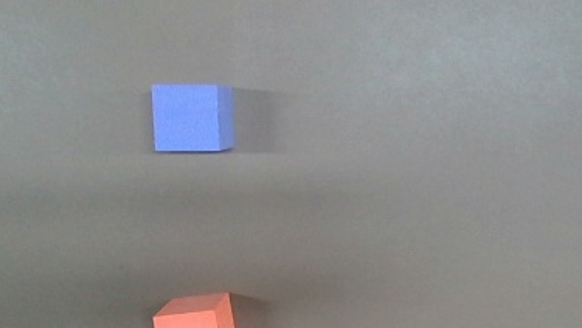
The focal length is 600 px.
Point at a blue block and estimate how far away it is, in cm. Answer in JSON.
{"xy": [191, 114], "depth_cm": 54.8}
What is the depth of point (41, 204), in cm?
62.4
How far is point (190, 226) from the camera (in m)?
0.628
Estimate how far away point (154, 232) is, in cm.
62.9
